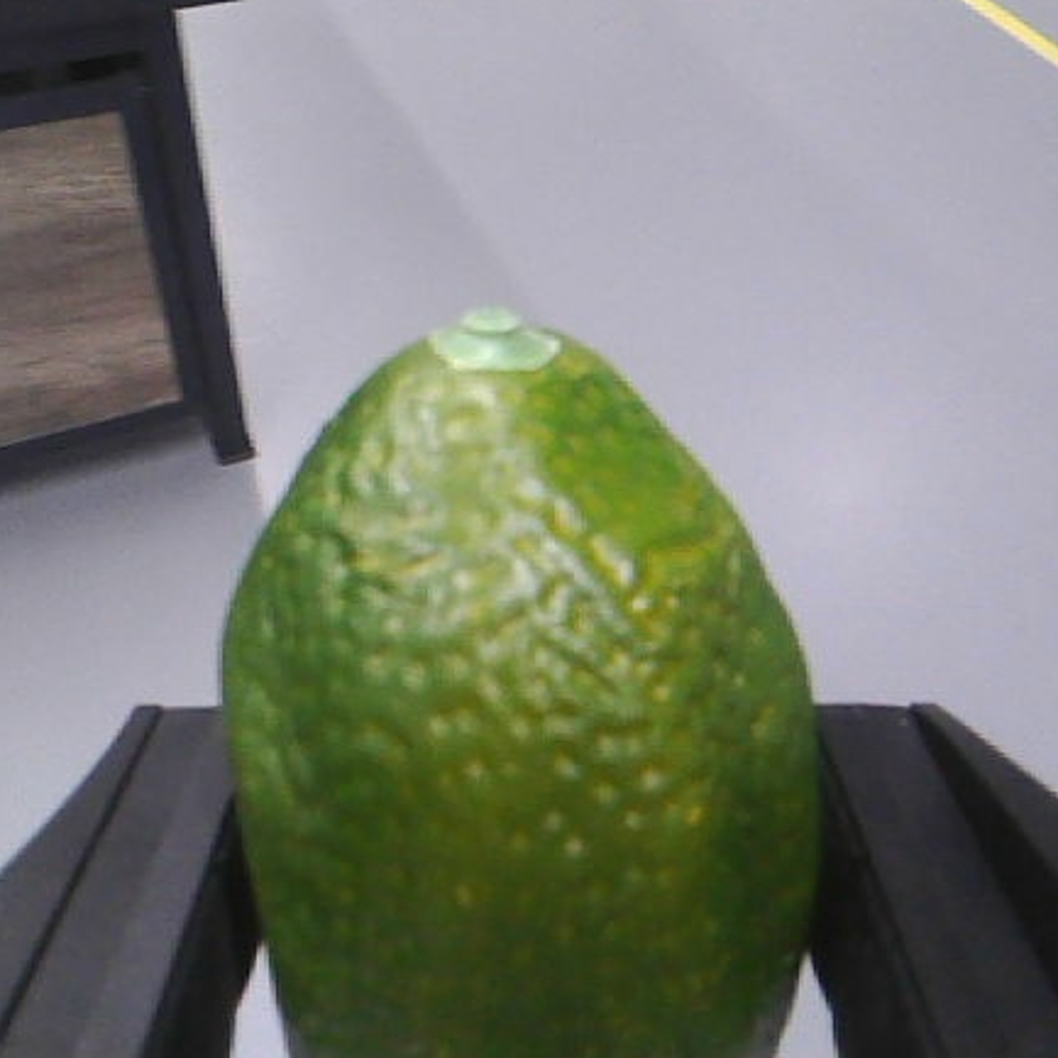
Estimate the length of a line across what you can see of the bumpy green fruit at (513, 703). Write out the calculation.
Real size ≈ 5.5 cm
Edge pixels: (226, 703), (809, 703)
Apparent size = 809 - 226 = 583 px
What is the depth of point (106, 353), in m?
1.341
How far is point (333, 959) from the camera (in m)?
0.107
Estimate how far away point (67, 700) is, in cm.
130.0
